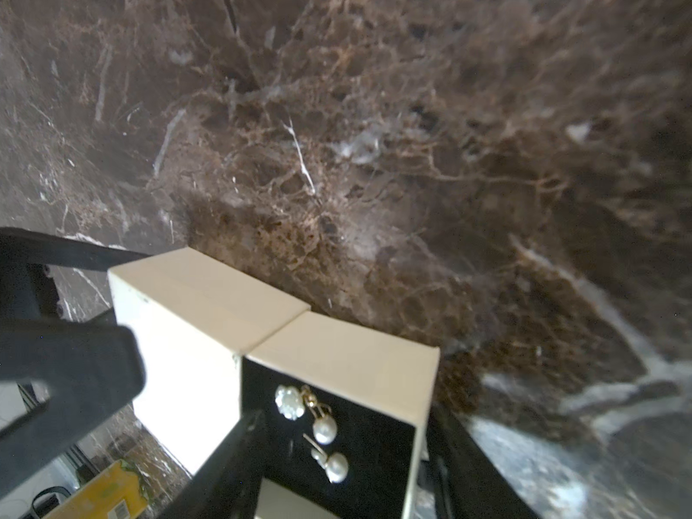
What's the depth to the box sleeve located at (192, 323)? [cm]
9.9 cm
Give an estimate of the distance between the point at (82, 416) and the point at (68, 297). [cm]
27.5 cm
I want to know how far the point at (248, 424) is from the camera. [cm]
8.4 cm
From the camera, how far is the point at (388, 309)? [cm]
10.3 cm
